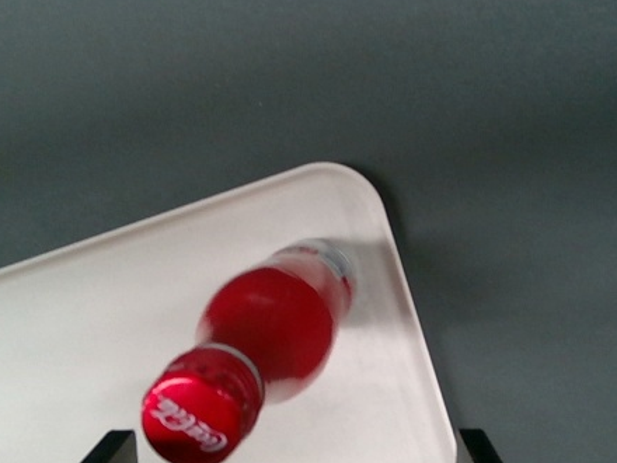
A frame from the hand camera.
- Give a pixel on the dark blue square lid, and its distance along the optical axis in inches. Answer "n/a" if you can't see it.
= n/a
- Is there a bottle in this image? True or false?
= True
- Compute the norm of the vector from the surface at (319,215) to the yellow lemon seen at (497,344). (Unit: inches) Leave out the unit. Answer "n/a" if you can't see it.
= n/a
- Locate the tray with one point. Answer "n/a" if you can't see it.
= (9,366)
